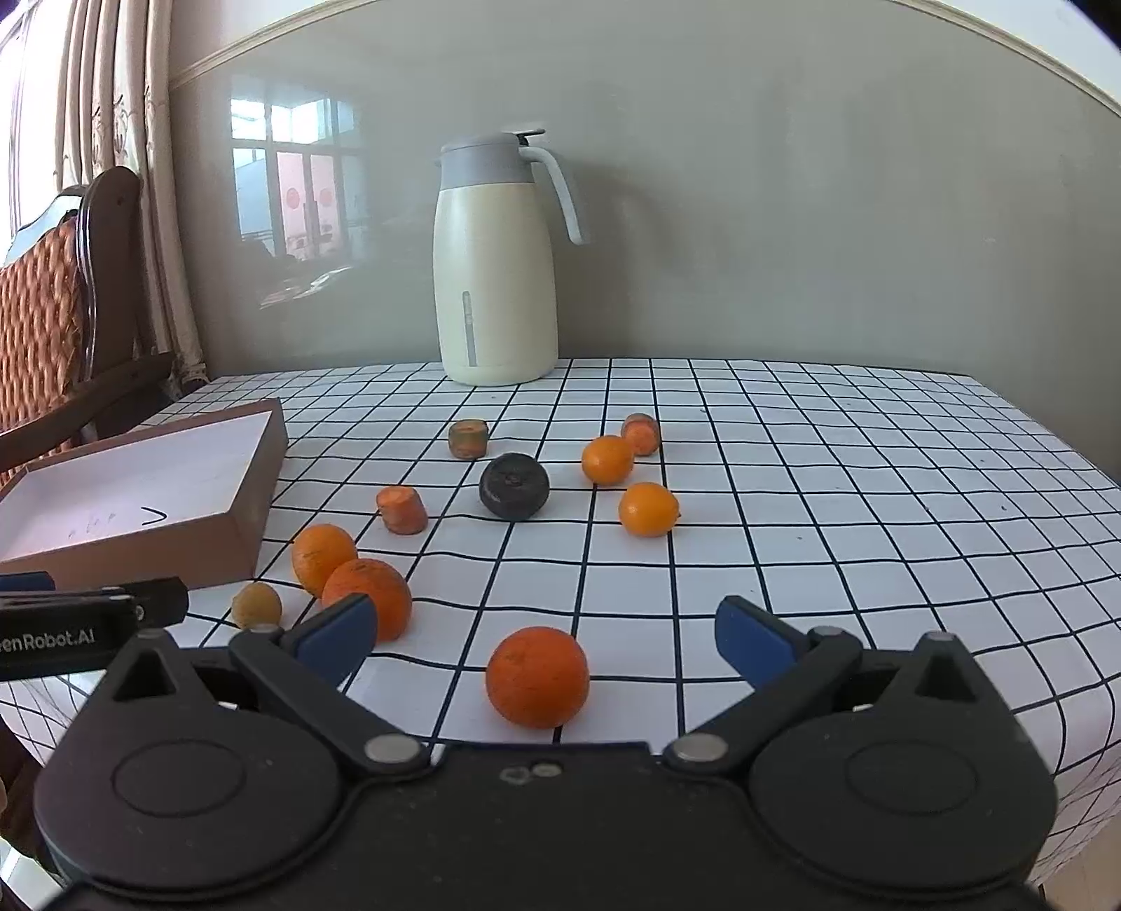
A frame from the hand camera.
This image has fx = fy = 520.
- Discarding the one that sits higher in the picture, which of the dark round fruit seen at (x=516, y=482) or the orange seen at (x=539, y=668) is kept?
- The orange.
- Cutting a taut straight cable from the camera to each object, which object, the orange seen at (x=539, y=668) or the dark round fruit seen at (x=516, y=482), gets the shorter cable?
- The orange.
- A shout from the camera bounces off each object. Which of the orange seen at (x=539, y=668) or the dark round fruit seen at (x=516, y=482) sends its echo back quicker?
- The orange.
